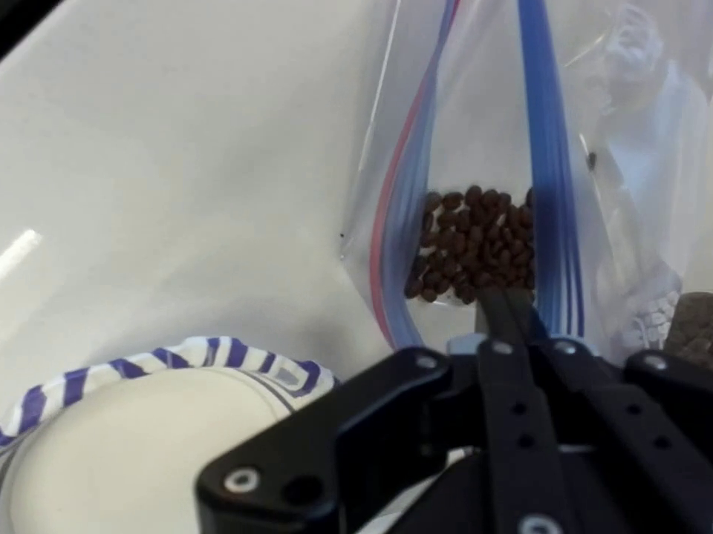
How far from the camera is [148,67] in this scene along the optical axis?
172mm

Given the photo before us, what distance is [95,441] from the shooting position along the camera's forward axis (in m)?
0.209

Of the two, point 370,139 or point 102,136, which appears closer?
point 102,136

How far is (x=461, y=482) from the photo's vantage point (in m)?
0.086

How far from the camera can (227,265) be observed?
0.206 meters

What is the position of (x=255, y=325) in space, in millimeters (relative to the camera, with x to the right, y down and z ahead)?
(-40, 24, 221)

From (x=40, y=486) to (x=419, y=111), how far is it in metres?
0.196

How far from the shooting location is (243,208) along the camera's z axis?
20.0 cm

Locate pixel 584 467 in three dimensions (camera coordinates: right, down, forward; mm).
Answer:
(38, 34, 88)

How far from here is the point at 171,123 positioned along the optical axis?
180 mm

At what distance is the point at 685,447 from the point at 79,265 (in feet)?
0.581

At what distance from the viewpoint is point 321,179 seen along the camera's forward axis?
209 mm

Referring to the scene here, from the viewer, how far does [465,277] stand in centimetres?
25.3

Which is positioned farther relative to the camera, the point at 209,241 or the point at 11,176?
the point at 209,241

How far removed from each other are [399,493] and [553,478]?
0.047 m

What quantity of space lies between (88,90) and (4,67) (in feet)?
0.066

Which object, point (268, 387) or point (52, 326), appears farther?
point (268, 387)

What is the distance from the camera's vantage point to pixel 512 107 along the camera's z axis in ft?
0.760

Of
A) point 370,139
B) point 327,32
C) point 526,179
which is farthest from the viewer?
point 526,179

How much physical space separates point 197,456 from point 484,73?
0.197 metres

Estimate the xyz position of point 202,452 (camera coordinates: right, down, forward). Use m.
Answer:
(-0.063, 0.076, 0.230)

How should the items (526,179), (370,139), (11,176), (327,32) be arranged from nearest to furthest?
(11,176), (327,32), (370,139), (526,179)

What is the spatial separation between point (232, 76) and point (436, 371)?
12.2cm
